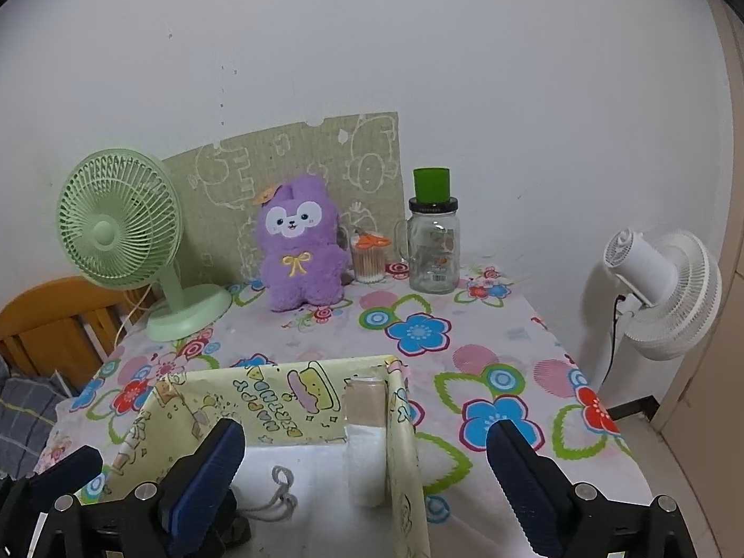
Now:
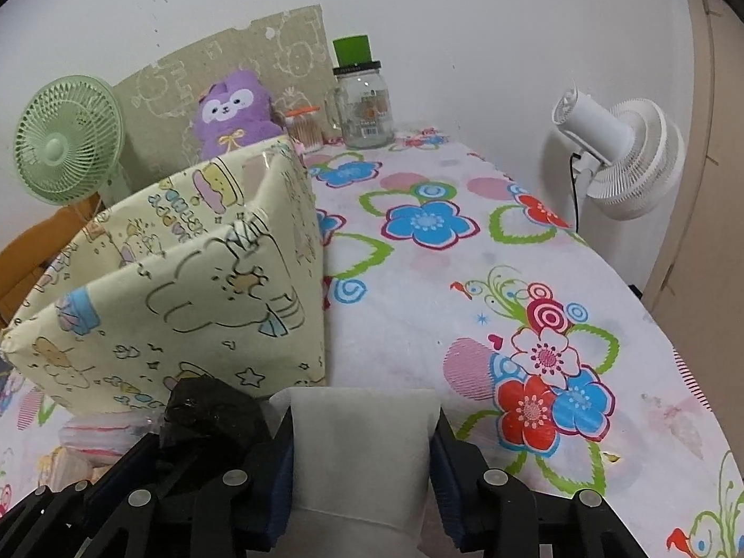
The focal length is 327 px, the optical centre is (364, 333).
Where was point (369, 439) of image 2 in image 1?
out of view
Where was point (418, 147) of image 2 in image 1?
[483, 300]
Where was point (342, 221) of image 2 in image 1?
[421, 413]
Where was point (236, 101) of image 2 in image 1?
[304, 216]
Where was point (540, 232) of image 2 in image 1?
[594, 442]
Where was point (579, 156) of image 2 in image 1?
[624, 298]
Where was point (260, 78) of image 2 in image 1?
[327, 186]
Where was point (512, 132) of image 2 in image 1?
[562, 265]
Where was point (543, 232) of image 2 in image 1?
[596, 441]
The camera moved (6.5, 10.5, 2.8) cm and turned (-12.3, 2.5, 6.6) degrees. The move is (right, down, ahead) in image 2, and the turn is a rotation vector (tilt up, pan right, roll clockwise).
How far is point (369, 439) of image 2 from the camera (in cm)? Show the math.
In image 1: out of view, so can't triangulate
Depth ~ 10.1 cm
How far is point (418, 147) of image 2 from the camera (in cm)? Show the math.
In image 1: (483, 300)
Lens distortion: too large to triangulate
Depth ~ 41.1 cm
